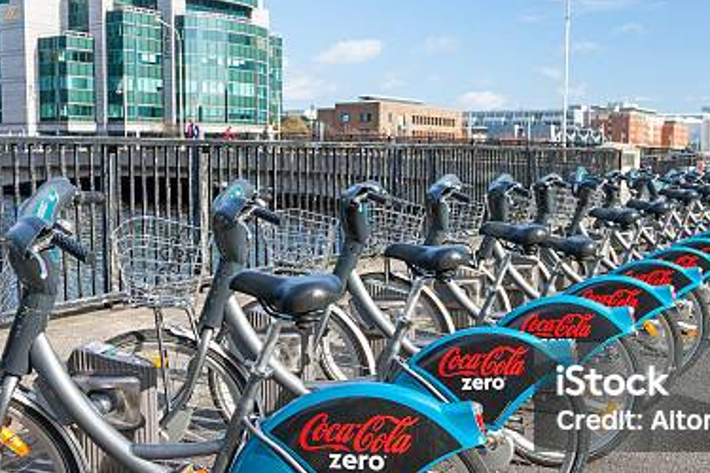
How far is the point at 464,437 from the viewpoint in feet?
8.51

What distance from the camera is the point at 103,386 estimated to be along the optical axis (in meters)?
2.96

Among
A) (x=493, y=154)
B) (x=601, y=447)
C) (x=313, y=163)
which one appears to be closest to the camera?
(x=601, y=447)

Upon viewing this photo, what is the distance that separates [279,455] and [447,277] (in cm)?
167

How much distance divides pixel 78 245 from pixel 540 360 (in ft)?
5.49

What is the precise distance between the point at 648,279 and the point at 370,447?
2954 mm

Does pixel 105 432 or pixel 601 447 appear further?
pixel 601 447

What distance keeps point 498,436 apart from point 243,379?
102 centimetres

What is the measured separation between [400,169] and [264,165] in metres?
2.02

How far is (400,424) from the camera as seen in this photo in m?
2.61

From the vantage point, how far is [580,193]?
7.00 m

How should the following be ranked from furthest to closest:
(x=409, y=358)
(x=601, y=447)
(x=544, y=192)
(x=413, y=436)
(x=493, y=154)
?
(x=493, y=154) > (x=544, y=192) > (x=601, y=447) > (x=409, y=358) > (x=413, y=436)

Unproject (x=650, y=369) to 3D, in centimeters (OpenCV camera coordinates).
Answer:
(143, 65, 429)

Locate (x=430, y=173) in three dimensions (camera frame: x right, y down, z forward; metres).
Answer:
(0.85, -0.71, 10.21)

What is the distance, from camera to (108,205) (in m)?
7.11

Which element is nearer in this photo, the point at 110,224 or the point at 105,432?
the point at 105,432

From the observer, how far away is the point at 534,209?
7.10 meters

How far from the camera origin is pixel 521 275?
18.1ft

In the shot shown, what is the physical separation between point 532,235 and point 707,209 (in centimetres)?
658

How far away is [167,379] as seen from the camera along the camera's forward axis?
385cm

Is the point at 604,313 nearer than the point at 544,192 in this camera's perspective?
Yes

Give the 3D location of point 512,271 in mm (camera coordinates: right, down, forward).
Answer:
(888, 198, 5089)

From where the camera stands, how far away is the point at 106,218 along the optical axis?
7.15 metres
